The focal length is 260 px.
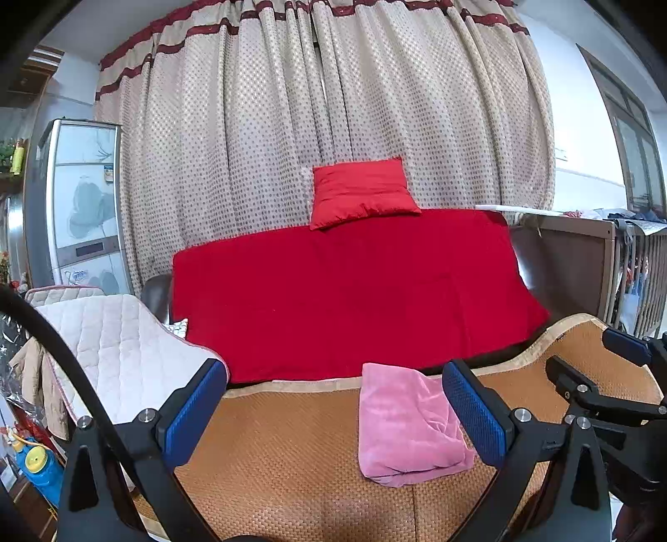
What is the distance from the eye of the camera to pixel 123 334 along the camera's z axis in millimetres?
688

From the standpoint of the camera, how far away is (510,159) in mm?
1065

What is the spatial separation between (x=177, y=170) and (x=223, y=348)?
1.043 meters

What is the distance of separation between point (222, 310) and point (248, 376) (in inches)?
11.02

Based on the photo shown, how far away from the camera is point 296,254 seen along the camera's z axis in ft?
3.173

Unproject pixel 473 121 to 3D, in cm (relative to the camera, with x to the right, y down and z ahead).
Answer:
(76.4, -90.6, 102.5)

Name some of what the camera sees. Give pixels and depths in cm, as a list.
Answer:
- pink cloth [407,425]: 47.4 cm
- red cover [354,288]: 91.0 cm
- mat [292,459]: 48.9 cm

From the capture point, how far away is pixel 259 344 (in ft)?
2.848

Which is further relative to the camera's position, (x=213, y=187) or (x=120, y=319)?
(x=213, y=187)

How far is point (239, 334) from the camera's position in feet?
2.910

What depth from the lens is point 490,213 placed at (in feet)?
3.171

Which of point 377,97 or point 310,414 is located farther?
point 377,97

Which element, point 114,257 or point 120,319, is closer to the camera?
point 120,319

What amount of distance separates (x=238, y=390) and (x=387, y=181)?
1.066 m

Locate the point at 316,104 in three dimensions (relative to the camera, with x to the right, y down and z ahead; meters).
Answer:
(-0.088, -0.990, 1.124)

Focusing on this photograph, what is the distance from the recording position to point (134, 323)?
76.1cm

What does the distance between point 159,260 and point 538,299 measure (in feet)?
6.305

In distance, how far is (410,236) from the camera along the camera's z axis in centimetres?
93.5
